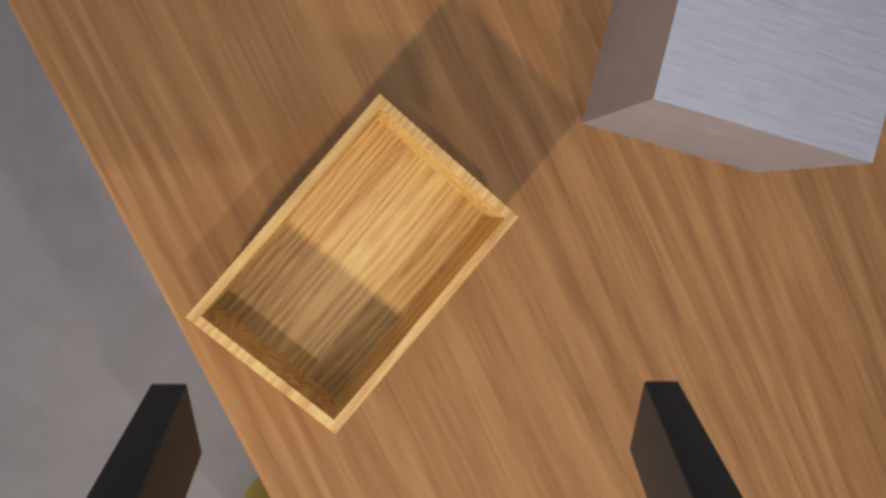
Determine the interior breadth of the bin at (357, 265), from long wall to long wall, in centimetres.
5.6 cm.
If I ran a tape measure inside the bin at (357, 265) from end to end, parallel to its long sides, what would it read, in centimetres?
9.1 cm.
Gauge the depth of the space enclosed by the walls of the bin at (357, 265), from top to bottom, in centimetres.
2.9 cm.
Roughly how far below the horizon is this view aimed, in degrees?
81°.
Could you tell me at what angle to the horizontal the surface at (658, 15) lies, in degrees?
90°.
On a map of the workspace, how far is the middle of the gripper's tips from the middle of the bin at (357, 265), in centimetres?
1.7 cm.
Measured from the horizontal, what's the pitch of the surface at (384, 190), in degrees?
0°.
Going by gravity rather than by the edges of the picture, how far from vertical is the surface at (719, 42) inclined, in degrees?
90°.
